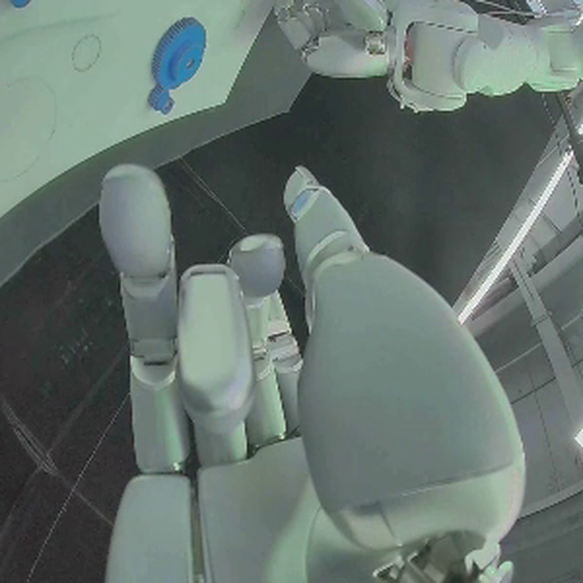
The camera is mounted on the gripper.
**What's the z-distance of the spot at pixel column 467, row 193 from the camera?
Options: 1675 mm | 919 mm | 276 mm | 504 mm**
919 mm

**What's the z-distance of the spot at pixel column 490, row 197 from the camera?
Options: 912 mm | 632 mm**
912 mm

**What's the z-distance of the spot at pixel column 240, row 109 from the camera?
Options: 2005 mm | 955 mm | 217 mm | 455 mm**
455 mm

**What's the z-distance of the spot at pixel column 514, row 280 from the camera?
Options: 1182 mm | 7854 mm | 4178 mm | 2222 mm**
2222 mm

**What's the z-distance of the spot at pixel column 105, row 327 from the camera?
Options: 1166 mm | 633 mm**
633 mm

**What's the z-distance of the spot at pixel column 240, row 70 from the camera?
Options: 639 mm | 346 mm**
346 mm

